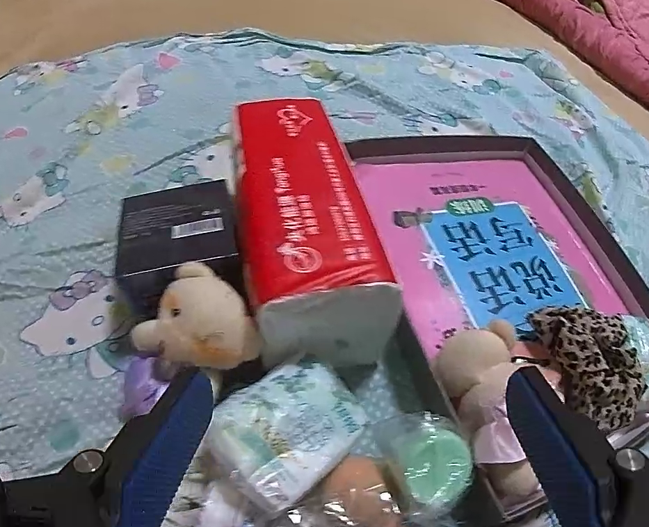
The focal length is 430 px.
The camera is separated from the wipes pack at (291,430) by 7.5 in.
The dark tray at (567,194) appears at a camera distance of 14.5 in.
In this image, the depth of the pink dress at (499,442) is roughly 7.6 in.
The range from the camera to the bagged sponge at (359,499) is 7.3 in.
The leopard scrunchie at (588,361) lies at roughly 9.0 in from the camera.
